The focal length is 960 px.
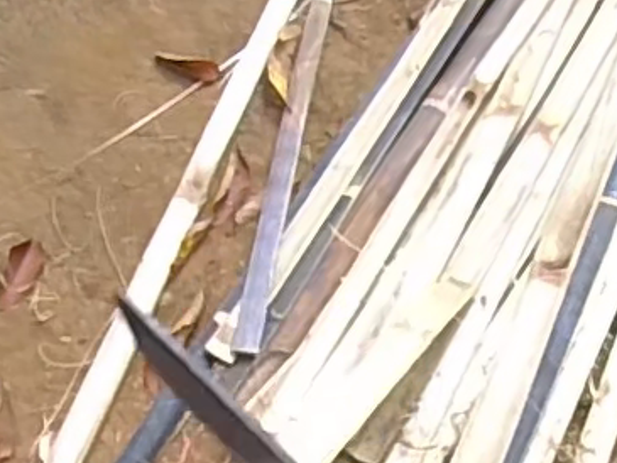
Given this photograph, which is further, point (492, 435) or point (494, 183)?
point (494, 183)

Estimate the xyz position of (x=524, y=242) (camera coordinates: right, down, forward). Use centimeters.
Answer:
(23.5, 1.2, 104.3)

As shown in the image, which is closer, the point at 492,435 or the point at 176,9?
the point at 492,435

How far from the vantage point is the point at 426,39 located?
4.010 feet

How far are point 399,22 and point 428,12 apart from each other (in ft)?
0.135

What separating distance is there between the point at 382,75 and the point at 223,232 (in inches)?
12.15

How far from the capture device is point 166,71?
3.764 ft

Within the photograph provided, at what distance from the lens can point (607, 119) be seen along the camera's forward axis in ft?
3.754

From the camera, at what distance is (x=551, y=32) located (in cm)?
122.9

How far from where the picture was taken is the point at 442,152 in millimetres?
1109

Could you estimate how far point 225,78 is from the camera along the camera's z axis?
1146 mm

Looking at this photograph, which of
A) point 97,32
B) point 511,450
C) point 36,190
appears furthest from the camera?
point 97,32

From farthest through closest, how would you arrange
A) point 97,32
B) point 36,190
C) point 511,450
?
point 97,32, point 36,190, point 511,450

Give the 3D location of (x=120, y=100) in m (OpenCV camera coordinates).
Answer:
(-0.220, -0.154, 1.122)

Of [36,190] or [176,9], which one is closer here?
[36,190]

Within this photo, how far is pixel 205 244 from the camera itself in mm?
1031

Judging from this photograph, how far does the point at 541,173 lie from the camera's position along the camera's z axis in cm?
110.1

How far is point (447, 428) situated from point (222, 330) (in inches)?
9.50

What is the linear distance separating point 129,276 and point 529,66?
55.9 cm

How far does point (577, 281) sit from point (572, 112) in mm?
245

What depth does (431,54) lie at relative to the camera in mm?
1202

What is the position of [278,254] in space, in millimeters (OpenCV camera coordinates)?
(-32, 24, 1012)

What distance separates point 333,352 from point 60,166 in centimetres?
37.7
